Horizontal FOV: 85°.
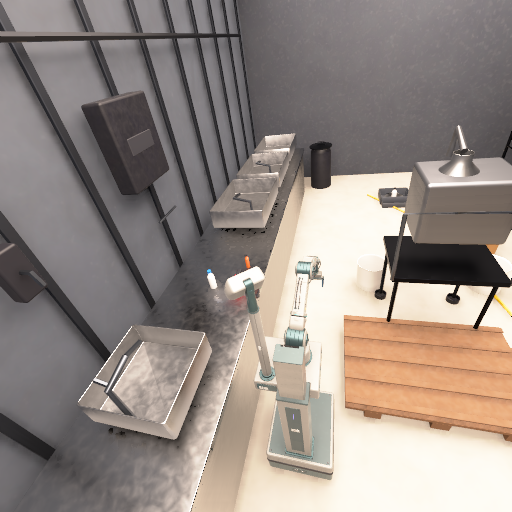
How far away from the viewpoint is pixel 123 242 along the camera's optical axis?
85.20 inches

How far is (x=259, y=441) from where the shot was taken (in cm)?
212.4

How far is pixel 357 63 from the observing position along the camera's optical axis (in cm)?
470.2

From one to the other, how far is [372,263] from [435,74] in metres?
3.687

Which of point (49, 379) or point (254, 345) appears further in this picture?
point (254, 345)

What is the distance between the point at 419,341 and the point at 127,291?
2.525 meters

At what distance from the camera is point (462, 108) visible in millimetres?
4746

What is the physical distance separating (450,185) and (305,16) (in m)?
4.391

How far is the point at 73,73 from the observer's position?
177.1cm

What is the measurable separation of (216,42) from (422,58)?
3.325m

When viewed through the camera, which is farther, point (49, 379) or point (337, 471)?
point (337, 471)

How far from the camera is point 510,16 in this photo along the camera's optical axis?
3.980 meters

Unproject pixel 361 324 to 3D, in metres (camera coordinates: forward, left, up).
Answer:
(2.654, -1.011, -0.657)

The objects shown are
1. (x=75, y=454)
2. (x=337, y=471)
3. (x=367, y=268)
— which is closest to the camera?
(x=75, y=454)

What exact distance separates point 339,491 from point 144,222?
98.34 inches

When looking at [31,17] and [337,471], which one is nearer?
[31,17]

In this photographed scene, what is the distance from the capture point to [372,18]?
4.322 m

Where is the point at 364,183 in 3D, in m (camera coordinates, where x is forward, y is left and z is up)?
(5.439, -2.131, 1.424)

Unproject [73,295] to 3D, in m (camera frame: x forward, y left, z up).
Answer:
(1.814, 1.195, -0.259)

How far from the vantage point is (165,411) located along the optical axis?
1488 millimetres

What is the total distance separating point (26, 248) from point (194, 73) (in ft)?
9.204

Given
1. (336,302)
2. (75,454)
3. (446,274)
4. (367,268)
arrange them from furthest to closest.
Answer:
1. (367,268)
2. (336,302)
3. (446,274)
4. (75,454)

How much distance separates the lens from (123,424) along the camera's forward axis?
4.625 ft
